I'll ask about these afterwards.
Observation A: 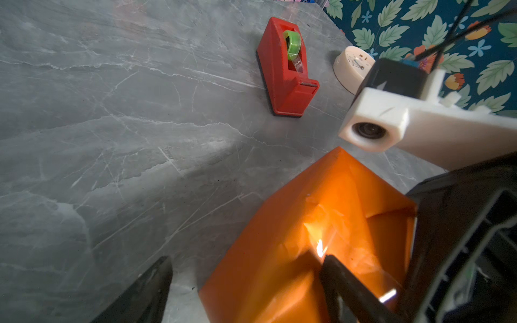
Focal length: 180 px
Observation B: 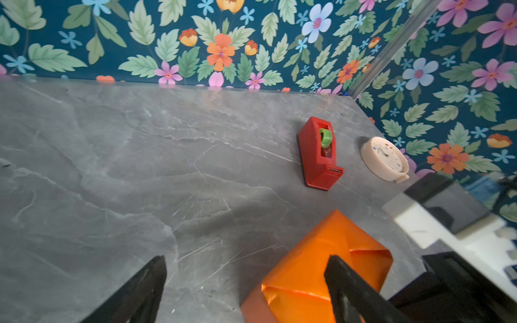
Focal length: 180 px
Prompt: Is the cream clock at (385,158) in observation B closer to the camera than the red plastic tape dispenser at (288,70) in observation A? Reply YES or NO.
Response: NO

